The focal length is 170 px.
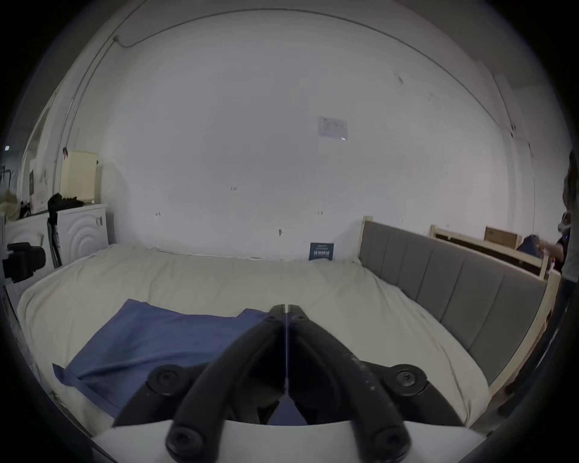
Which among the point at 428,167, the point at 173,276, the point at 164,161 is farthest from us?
the point at 428,167

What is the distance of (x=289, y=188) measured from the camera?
114.3cm

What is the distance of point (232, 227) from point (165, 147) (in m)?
0.86

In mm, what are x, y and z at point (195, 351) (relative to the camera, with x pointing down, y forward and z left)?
(313, 331, 246)

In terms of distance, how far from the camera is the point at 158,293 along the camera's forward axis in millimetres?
532

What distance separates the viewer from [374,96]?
103.5cm

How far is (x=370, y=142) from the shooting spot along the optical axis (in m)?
1.12

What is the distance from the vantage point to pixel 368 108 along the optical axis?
1058mm

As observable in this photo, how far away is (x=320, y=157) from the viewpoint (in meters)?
1.12

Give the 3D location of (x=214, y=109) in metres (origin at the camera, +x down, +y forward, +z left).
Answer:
(-0.913, 0.982, 0.562)

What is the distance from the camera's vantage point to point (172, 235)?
1.13 m

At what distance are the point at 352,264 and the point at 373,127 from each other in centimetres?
107.7

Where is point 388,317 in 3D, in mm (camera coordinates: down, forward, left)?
(310, 505, -360)

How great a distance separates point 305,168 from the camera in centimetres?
112.6

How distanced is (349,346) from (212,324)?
0.42m

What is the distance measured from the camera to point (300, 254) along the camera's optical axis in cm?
122.8

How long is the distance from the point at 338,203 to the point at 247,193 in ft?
2.11

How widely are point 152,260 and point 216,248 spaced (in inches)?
18.66

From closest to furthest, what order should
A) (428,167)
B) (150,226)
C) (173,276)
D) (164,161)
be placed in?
(173,276) → (164,161) → (150,226) → (428,167)

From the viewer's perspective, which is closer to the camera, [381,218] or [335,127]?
[335,127]

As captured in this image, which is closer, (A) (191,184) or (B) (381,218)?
(A) (191,184)

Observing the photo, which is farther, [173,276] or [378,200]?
[378,200]

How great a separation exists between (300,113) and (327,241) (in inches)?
37.87
